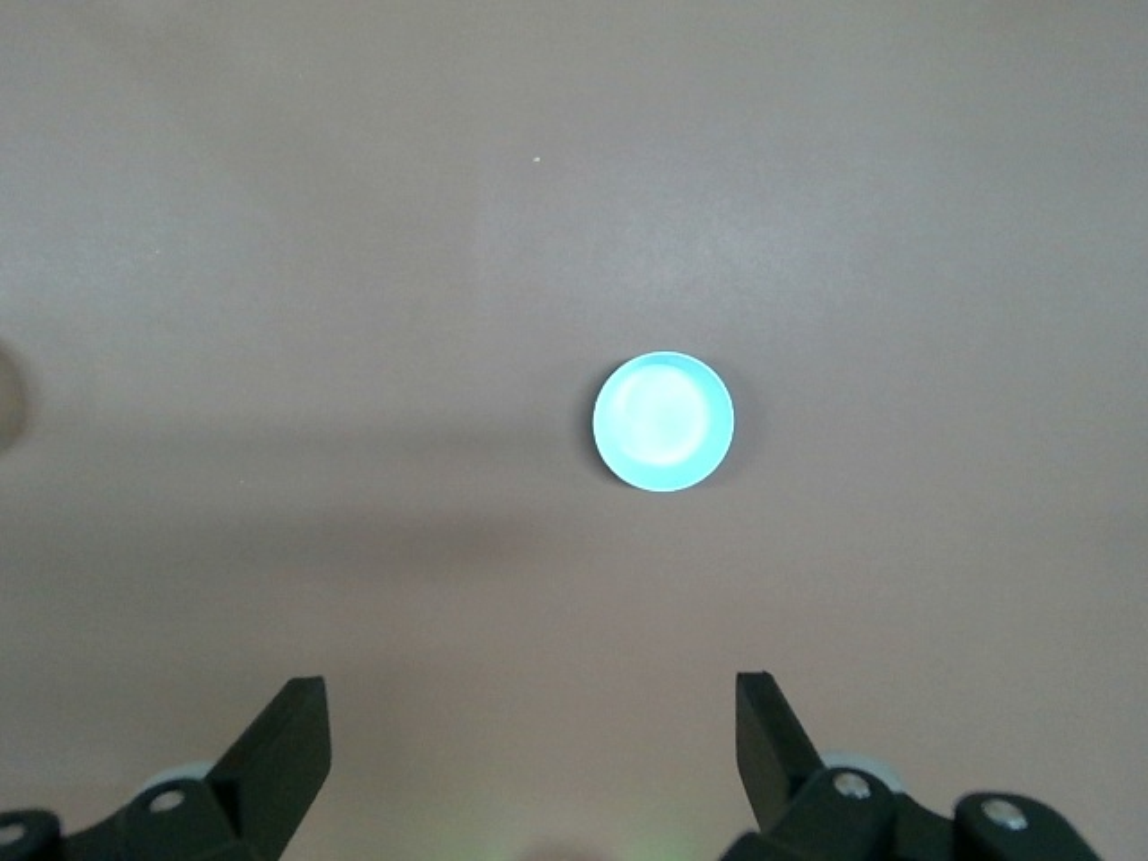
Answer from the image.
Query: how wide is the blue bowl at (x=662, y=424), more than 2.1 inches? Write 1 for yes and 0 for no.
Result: 1
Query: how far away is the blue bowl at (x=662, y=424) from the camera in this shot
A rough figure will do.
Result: Close to 24 inches.
